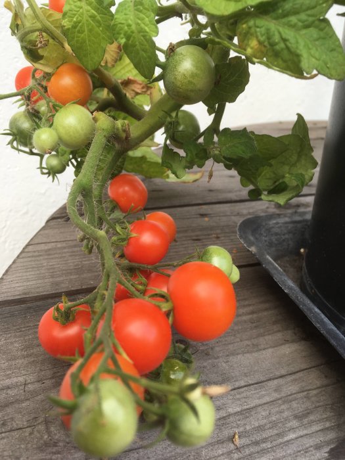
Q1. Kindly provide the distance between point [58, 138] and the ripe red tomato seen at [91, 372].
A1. 148 mm

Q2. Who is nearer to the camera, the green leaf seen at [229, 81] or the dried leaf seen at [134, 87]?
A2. The green leaf

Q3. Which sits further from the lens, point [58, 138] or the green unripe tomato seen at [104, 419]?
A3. Point [58, 138]

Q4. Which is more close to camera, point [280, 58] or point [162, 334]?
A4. Point [162, 334]

